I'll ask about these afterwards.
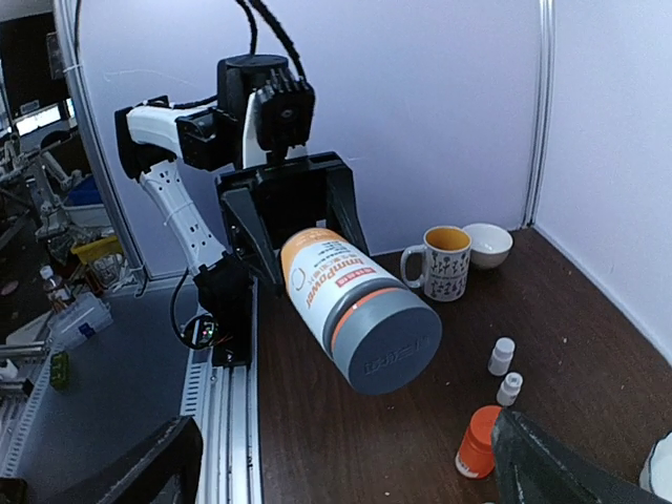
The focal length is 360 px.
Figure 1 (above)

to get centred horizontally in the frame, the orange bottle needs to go left.
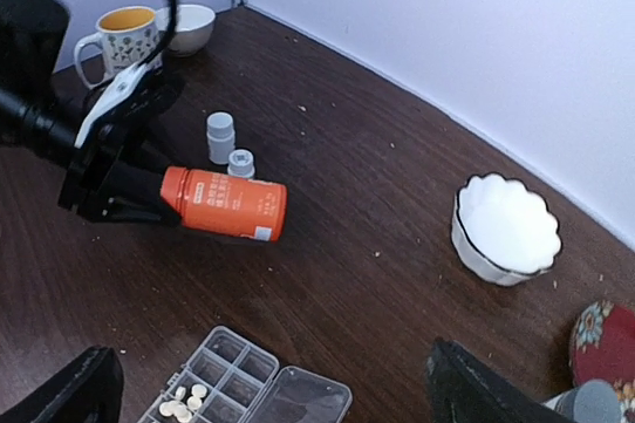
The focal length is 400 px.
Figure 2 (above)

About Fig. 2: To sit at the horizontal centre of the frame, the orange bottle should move right.
